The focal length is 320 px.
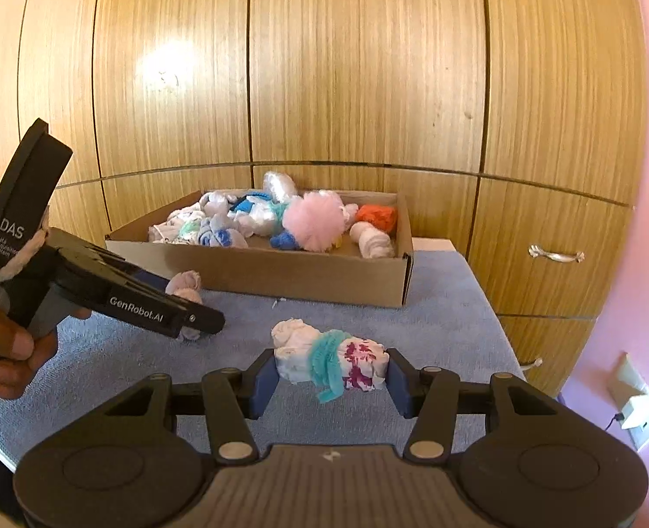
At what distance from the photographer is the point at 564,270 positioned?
16.03 inches

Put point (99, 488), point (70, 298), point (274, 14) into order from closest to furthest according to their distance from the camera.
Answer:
point (99, 488) → point (70, 298) → point (274, 14)

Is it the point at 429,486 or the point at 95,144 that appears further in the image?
the point at 95,144

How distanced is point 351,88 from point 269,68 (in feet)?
0.359

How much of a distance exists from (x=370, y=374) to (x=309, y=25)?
1.322 ft

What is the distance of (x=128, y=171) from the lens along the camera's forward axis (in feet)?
1.455

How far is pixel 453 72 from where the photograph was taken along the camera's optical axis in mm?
322

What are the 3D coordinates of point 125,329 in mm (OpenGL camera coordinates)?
(-143, -44, -199)

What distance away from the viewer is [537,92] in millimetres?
311

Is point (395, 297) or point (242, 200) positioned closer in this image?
point (395, 297)

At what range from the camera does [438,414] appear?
6.8 centimetres

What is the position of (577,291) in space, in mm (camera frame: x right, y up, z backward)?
(413, -38, -416)

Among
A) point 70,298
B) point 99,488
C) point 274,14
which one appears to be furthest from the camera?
point 274,14

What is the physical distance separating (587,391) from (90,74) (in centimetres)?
107.9

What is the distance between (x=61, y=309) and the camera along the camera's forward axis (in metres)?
0.114

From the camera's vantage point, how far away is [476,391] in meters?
0.080

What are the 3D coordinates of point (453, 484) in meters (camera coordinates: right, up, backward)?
(0.023, -0.038, -0.045)

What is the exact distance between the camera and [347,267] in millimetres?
221

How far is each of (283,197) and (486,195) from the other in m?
0.261

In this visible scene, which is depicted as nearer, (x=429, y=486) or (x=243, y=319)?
(x=429, y=486)

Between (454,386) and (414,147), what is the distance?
35.0 centimetres

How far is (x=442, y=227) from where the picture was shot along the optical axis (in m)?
0.417

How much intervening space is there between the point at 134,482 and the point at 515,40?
490 mm
